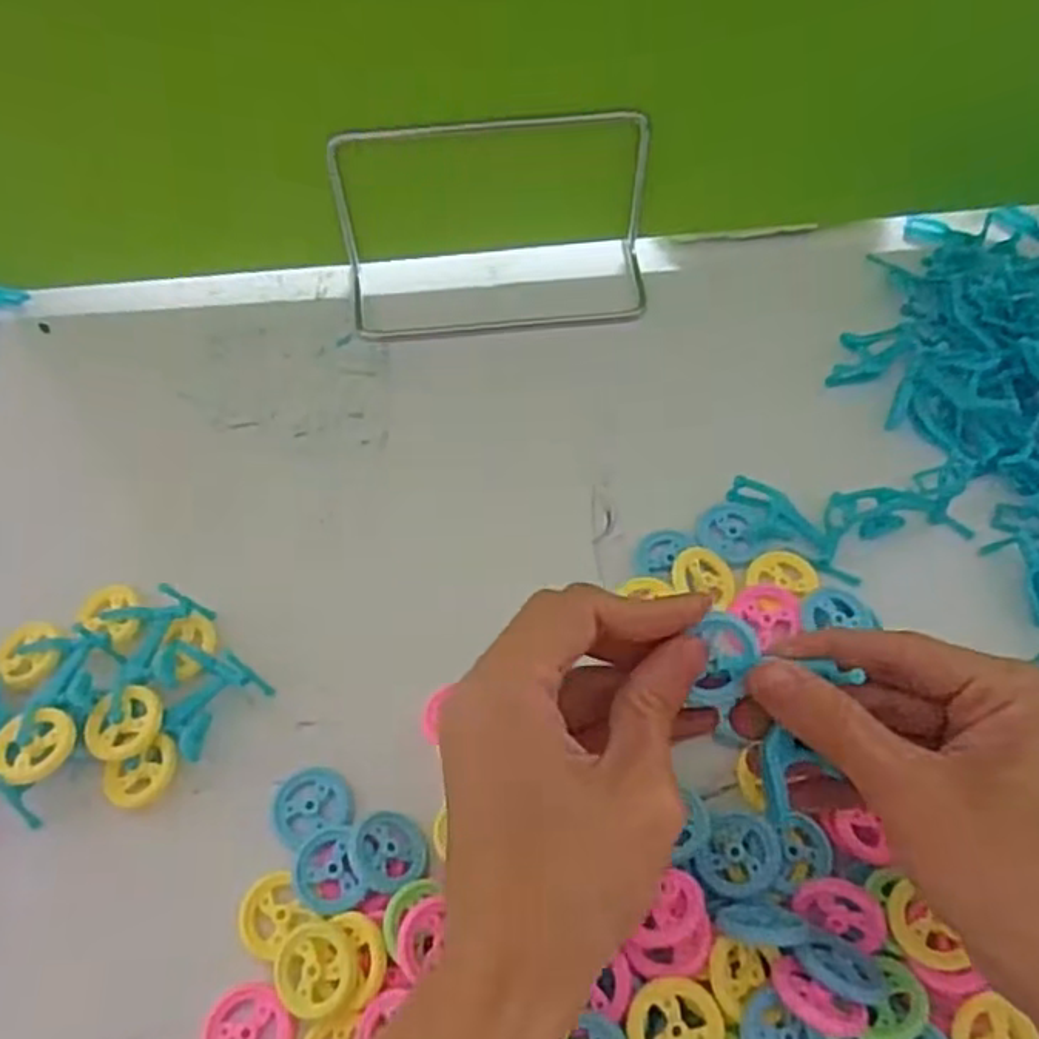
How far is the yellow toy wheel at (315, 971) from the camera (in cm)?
30.8
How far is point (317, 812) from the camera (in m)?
0.336
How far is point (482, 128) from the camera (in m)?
0.413
